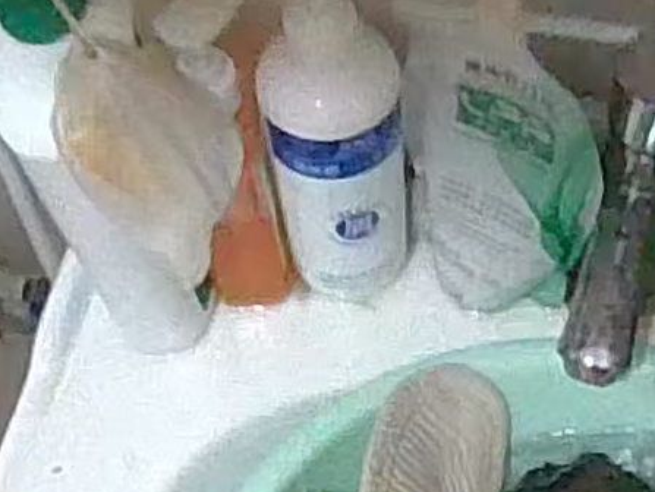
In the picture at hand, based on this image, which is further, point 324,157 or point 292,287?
point 292,287

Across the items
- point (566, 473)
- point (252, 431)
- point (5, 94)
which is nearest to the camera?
point (5, 94)

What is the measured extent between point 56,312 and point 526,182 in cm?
26.6

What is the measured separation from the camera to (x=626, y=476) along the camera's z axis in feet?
1.810

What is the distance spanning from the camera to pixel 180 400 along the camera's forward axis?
0.578 metres

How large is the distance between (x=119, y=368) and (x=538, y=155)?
0.253 metres

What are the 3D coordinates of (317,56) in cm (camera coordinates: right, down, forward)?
(-0.4, -8.0, 45.5)

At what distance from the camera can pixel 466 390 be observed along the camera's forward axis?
540 millimetres

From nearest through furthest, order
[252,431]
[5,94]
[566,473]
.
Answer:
[5,94], [252,431], [566,473]

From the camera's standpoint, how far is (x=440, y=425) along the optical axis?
52.1cm

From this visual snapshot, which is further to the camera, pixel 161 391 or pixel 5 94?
pixel 161 391

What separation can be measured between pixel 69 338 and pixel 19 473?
0.249 ft

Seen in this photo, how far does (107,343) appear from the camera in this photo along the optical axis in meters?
0.579

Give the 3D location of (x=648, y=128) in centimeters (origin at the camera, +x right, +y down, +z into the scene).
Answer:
(13.2, -4.8, 43.4)

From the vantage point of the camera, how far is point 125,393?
57.1cm

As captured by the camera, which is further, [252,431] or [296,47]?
[252,431]

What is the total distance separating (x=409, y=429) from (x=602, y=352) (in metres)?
0.109

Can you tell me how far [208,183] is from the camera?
1.428 ft

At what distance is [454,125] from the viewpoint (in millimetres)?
497

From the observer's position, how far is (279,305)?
593 millimetres

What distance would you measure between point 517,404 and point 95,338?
0.234 meters

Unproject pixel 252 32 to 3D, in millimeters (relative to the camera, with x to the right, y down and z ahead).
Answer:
(-35, -100, 505)

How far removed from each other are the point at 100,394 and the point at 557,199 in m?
0.263
